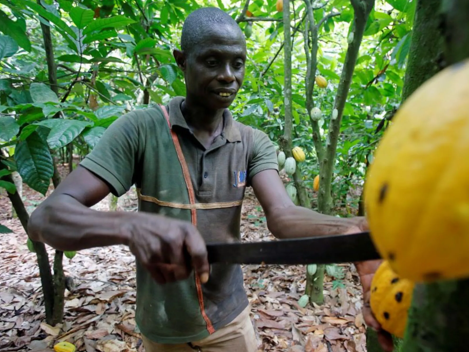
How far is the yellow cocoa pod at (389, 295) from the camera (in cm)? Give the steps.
Edge pixels: (385, 260), (402, 338)
Real size ≈ 16.0 cm
Size in the image = √((402 - 385)² + (338 - 260)²) = 80 px
Focal length ≈ 340 px
Depth = focal length × real size / size in the image = 340 × 16.0 / 80 = 68.0 cm
